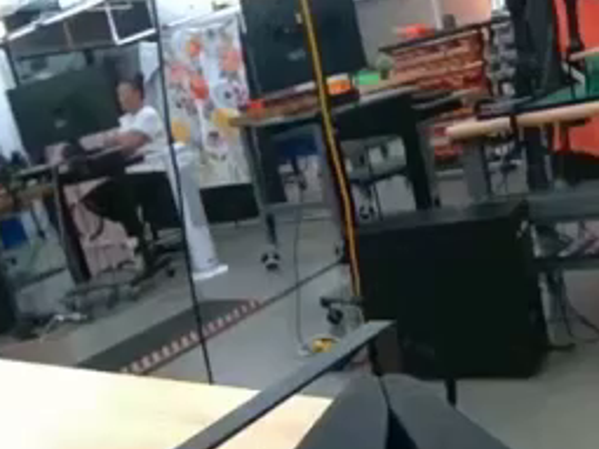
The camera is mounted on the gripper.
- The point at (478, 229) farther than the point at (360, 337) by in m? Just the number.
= 2.07
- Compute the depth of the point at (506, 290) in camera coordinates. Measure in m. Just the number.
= 2.34
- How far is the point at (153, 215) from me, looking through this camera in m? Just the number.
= 4.63
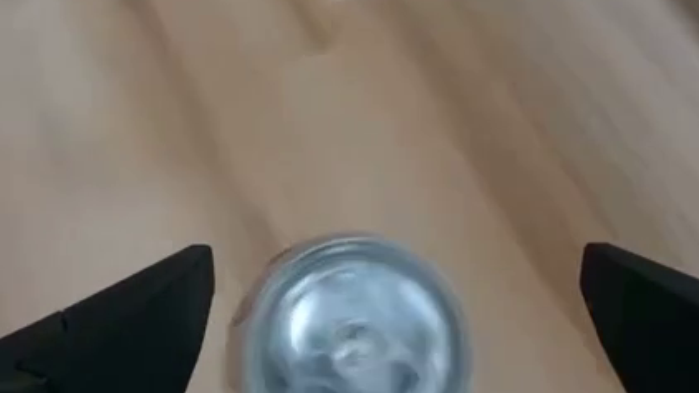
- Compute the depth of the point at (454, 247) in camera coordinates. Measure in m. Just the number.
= 0.27
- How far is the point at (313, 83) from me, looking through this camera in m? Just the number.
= 0.29
